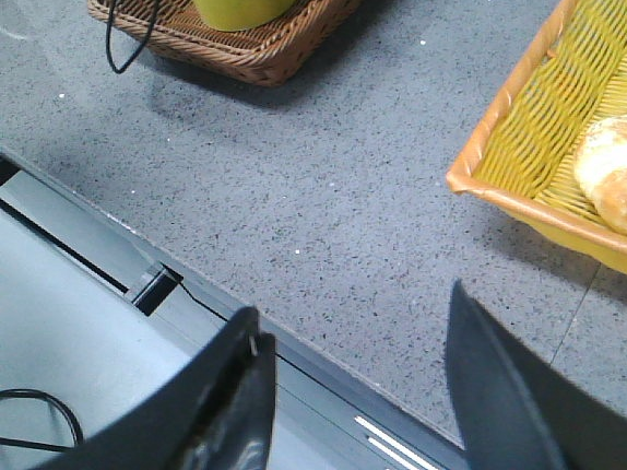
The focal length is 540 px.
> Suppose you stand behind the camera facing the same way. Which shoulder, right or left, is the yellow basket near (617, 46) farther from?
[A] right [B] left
[B]
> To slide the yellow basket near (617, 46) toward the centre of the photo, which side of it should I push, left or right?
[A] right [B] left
[A]
